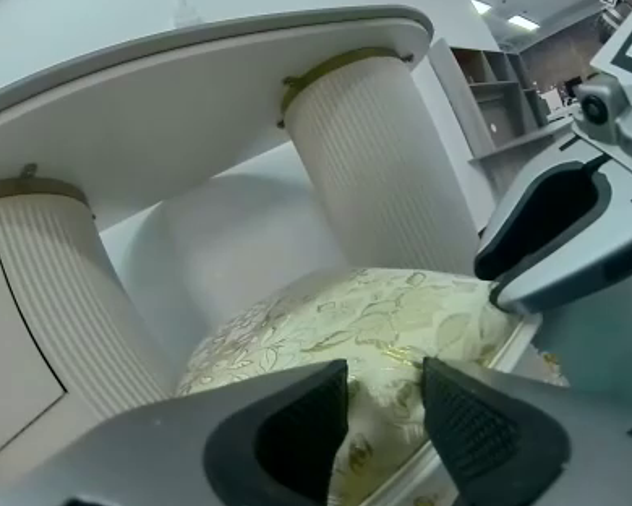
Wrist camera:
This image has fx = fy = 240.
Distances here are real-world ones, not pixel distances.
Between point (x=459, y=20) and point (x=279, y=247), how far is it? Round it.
1.51 m
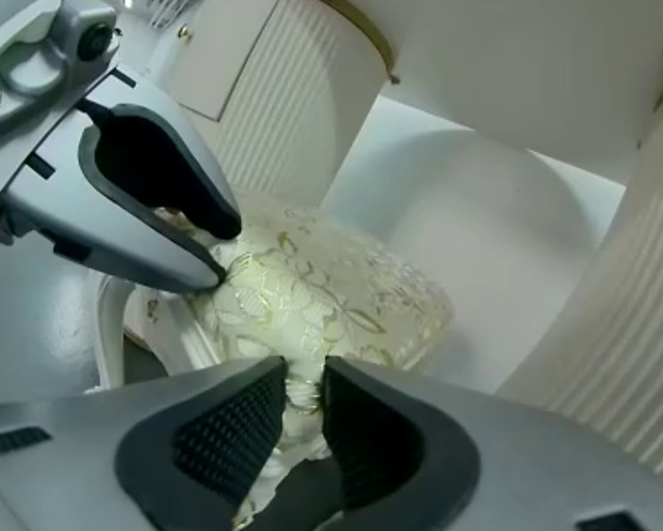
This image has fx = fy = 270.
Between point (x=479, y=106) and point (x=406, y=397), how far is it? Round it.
0.57 m
